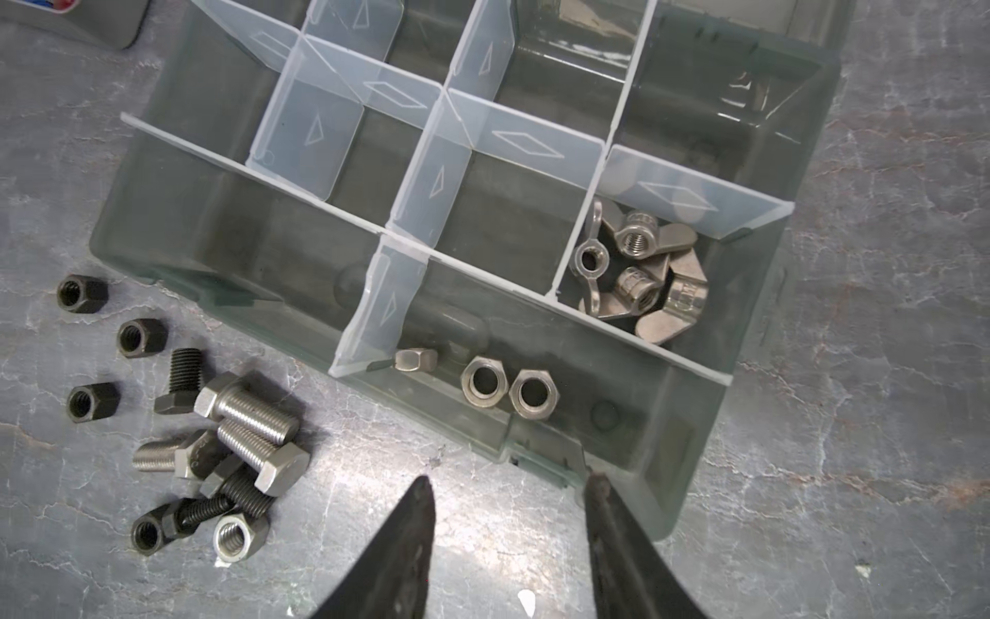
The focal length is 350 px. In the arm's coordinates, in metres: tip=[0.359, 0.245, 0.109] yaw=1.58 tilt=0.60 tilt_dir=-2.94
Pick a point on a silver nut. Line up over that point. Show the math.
Silver nut: at (534, 394)
Where the gripper would land: (520, 448)
Error right in the image: about 0.004 m
Error up in the image: about 0.016 m
Image right, in the arm's axes = (cos(yaw), sin(yaw)) = (cos(1.58), sin(1.58)) = (-0.009, 1.000)
Image up, in the arm's axes = (-sin(yaw), cos(yaw)) = (-1.000, -0.009)
Move = error right * image right + error up * image up = 0.004 * (-0.009, 1.000) + 0.016 * (-1.000, -0.009) = (-0.016, 0.004) m
Goal = tip + move = (0.359, 0.245) + (-0.016, 0.004) = (0.343, 0.249) m
Distance to move = sqrt((-0.016)^2 + 0.004^2) = 0.016 m
Already lined up (within 0.02 m)? 0.016 < 0.02, so yes
